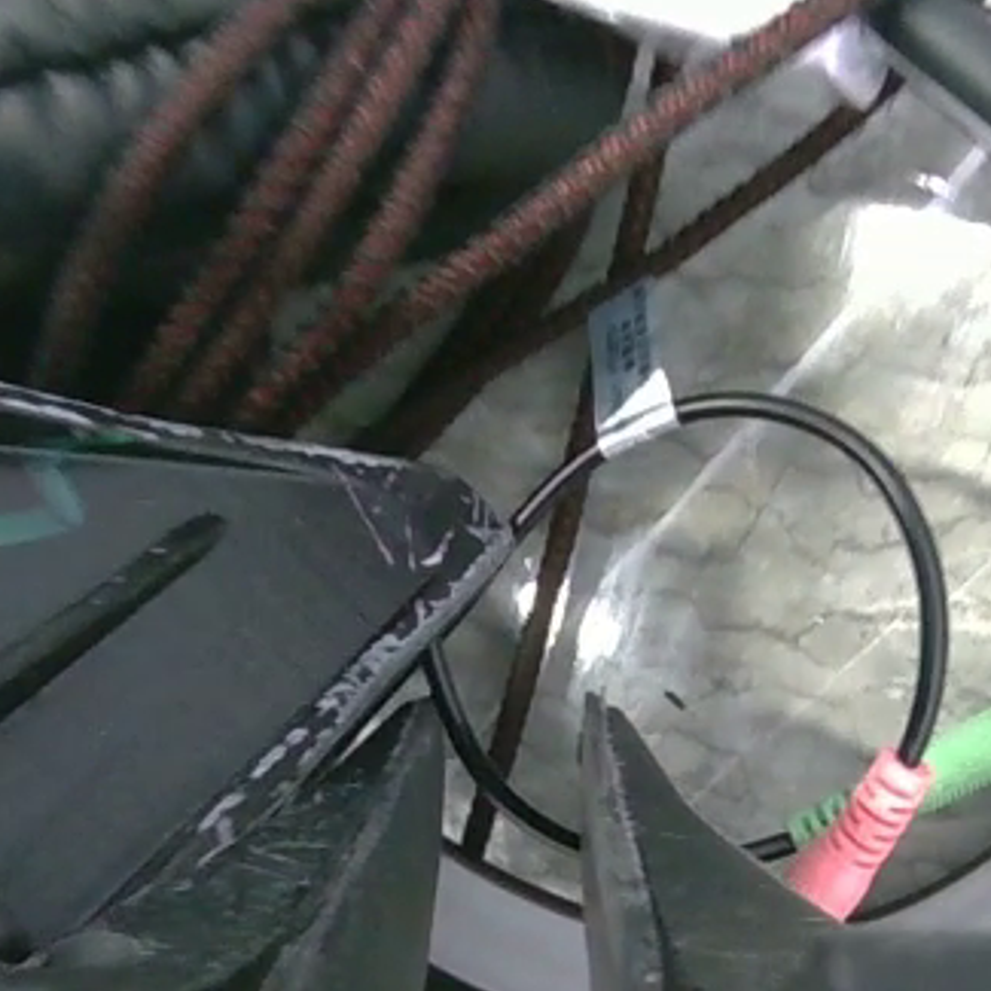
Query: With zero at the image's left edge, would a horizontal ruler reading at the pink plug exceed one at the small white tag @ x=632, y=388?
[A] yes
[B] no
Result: [A] yes
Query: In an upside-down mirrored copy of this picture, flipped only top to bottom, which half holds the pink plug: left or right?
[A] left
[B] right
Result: [B] right
